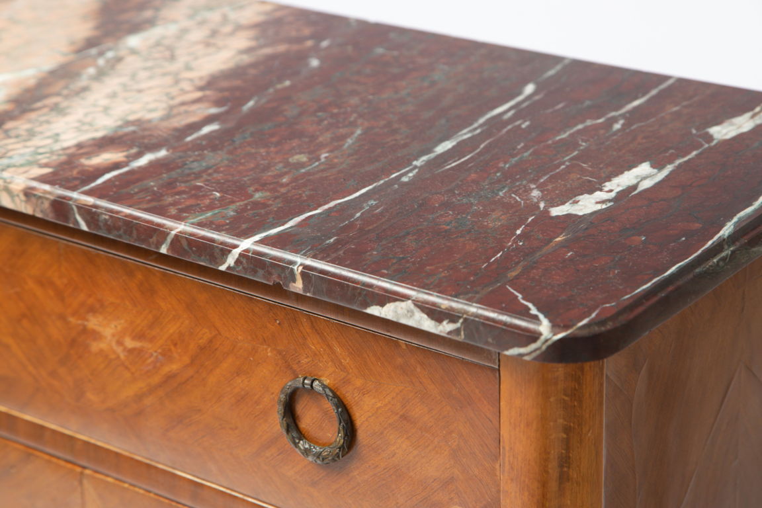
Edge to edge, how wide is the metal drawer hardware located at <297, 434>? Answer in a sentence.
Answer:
A grasp on the metal drawer hardware located at <297, 434> requires a jaw opening of about 6.3 centimeters.
